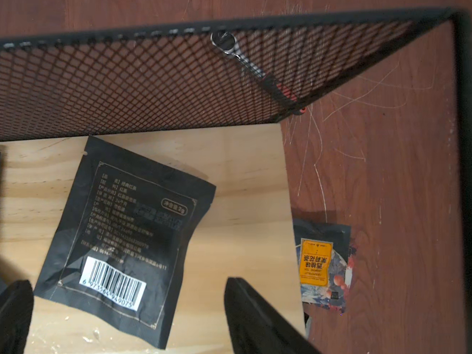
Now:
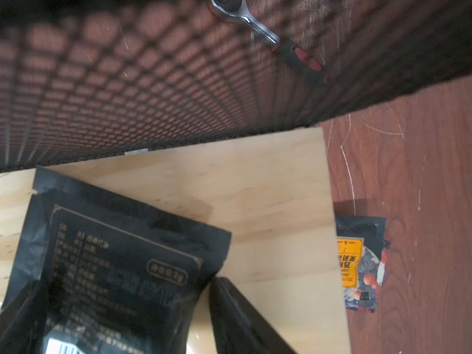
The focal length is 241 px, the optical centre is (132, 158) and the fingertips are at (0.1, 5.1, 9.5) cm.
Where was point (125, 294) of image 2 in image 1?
[146, 221]
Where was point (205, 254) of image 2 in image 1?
[199, 197]
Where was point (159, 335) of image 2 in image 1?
[167, 249]
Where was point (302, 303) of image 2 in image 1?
[263, 242]
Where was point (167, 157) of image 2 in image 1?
[176, 135]
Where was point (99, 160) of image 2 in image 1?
[131, 134]
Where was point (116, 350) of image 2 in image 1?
[137, 261]
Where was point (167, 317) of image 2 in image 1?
[173, 236]
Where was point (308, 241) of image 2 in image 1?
[270, 199]
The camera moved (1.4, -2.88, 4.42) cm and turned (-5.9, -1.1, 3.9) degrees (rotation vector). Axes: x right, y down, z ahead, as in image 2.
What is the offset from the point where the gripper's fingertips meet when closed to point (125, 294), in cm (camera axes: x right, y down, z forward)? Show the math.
Match in image 1: (146, 221)
Lens distortion: small
Without the rotation = (146, 221) rotated by (5.9, 1.1, -3.9) degrees = (154, 194)
Parallax in y = 194 - 294 = -100 px
Pixels from centre = 194 - 158 = 36 px
Depth = (focal length * move down - pixels from centre * move ahead) / parallax = (241 * (-2.88) - 36 * 4.42) / (-100) = (-694.08 - 159.12) / (-100) = -853.2 / (-100) = 8.5 cm
Right of the camera: about -0.2 cm
Down from the camera: about 4.5 cm
From the fingertips = (right, down, depth) - fingertips = (-0.2, 4.5, 8.5) - (0.1, 5.1, 9.5) = (-0.3, -0.6, -1.0) cm
If I closed now, would that point be between the fingertips? yes
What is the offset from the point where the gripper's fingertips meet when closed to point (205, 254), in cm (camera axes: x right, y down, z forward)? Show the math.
Match in image 1: (199, 197)
Lens distortion: small
Without the rotation = (199, 197) rotated by (5.9, 1.1, -3.9) degrees = (205, 167)
Parallax in y = 167 - 254 = -87 px
Pixels from centre = 167 - 158 = 9 px
Depth = (focal length * move down - pixels from centre * move ahead) / parallax = (241 * (-2.88) - 9 * 4.42) / (-87) = (-694.08 - 39.78) / (-87) = -733.86 / (-87) = 8.4 cm
Right of the camera: about 2.5 cm
Down from the camera: about 3.1 cm
From the fingertips = (right, down, depth) - fingertips = (2.5, 3.1, 8.4) - (0.1, 5.1, 9.5) = (2.4, -2.0, -1.1) cm
If I closed now, would that point be between the fingertips? no
